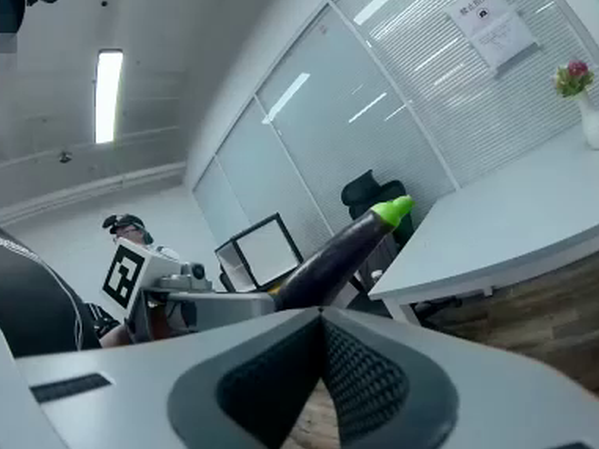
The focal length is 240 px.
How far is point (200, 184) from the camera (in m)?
3.50
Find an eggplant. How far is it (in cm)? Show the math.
Location: (318, 280)
Endpoints: (330, 239), (358, 267)
Size in the image = √((358 − 330)² + (267 − 239)²) = 40 px
True size ≈ 3.1 cm
Distance from the camera = focal length × true size / size in the image = 240 × 3.1 / 40 = 18.6 cm
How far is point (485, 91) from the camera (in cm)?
120.3
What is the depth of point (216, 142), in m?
2.90
